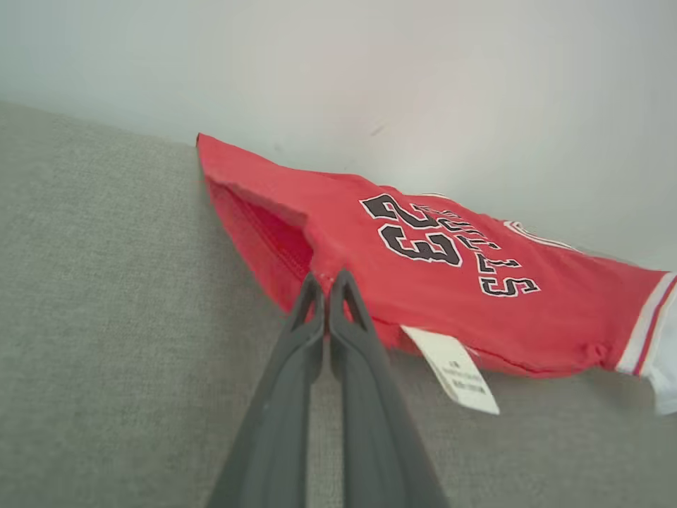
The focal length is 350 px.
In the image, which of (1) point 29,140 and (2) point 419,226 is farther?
(2) point 419,226

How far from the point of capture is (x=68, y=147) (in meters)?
0.209

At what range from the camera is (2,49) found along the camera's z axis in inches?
11.87

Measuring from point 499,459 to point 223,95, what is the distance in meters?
0.414

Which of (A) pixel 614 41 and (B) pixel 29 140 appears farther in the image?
(A) pixel 614 41

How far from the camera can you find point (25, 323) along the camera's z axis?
127mm

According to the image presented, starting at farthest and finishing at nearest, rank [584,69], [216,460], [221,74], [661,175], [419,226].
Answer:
[661,175]
[584,69]
[221,74]
[419,226]
[216,460]

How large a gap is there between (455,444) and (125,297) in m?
0.172

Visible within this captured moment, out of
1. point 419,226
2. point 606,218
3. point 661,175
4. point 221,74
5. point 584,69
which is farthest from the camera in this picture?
point 606,218

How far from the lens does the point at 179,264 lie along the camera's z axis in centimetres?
17.5

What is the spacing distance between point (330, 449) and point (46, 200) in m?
0.190

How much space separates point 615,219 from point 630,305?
0.565m

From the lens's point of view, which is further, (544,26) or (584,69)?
(584,69)

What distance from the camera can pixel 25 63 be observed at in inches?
12.42

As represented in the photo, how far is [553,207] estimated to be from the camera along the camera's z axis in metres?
0.638

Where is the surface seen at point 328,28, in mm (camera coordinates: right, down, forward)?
(-11, -241, 355)

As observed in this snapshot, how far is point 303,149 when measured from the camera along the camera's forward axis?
456 millimetres

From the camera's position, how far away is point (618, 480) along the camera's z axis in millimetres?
199

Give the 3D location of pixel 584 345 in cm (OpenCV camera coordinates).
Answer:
(17.0, 6.3, 24.3)

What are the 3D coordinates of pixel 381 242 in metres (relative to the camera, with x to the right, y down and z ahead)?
(0.032, -0.009, 0.263)

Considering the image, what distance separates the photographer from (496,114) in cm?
47.3

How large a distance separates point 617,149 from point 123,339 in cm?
72.2

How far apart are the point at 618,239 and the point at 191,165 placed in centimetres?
87.8
